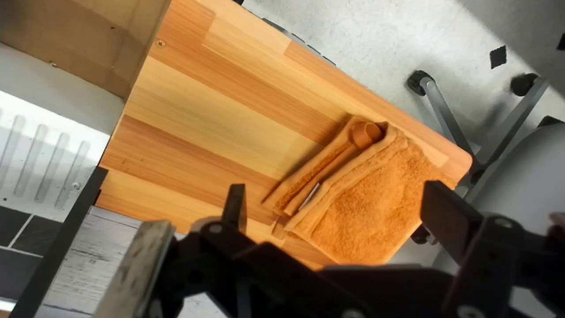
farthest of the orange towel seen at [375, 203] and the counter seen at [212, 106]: orange towel
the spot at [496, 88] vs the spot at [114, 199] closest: spot at [114, 199]
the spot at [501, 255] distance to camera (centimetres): 9.1
